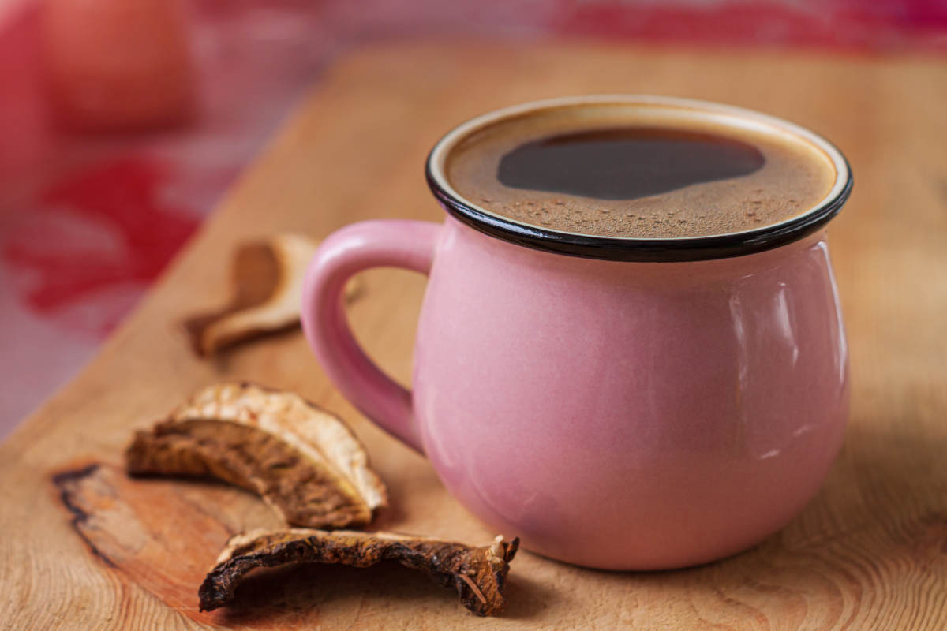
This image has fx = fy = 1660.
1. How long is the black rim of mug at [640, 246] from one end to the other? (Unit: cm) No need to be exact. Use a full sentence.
Along its longest axis, the black rim of mug at [640, 246] measures 8 cm.
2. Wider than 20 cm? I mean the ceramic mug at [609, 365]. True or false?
False
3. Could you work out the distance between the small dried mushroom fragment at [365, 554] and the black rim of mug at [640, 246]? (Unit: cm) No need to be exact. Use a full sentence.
Measured in 3D, the distance from the small dried mushroom fragment at [365, 554] to the black rim of mug at [640, 246] is 9 cm.
